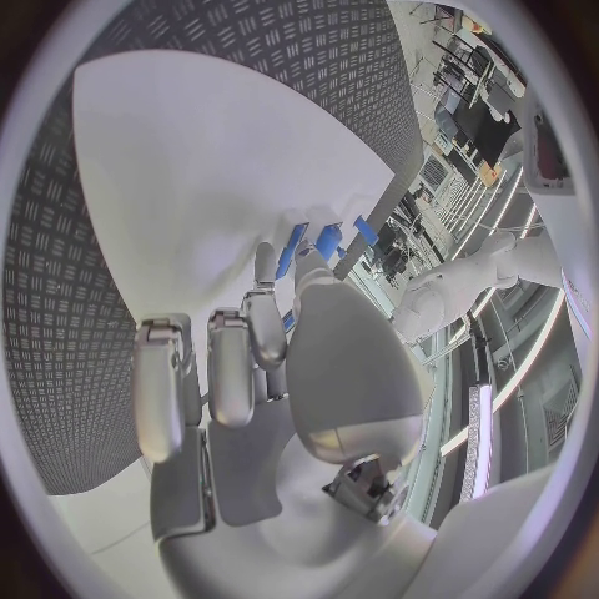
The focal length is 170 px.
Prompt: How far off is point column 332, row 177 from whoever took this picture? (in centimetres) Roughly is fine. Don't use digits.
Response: thirteen centimetres

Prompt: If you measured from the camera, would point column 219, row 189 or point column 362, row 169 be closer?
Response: point column 219, row 189

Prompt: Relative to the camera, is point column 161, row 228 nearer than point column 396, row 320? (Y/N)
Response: Y

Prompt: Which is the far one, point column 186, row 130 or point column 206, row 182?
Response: point column 206, row 182

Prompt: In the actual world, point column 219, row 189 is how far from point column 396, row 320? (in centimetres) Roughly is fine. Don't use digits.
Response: thirty-eight centimetres

